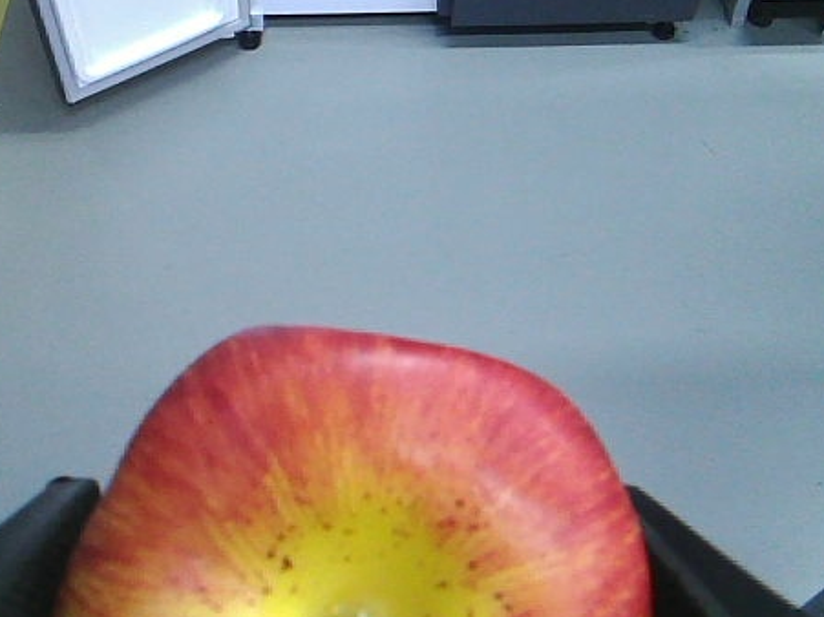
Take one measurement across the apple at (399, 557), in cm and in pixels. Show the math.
Physical span ≈ 6.8 cm
Edge pixels: (72, 557), (645, 557)
Span in pixels = 645 - 72 = 573 px
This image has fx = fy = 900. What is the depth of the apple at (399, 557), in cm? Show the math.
Distance = focal length * physical span / span in pixels = 900 * 6.8 / 573 = 10.7 cm
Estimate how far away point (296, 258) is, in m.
1.457
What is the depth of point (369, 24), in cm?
182.3
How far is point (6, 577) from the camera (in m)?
0.090
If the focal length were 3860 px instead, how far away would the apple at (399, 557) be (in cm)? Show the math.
Distance = focal length * physical span / span in pixels = 3860 * 6.8 / 573 = 45.8 cm
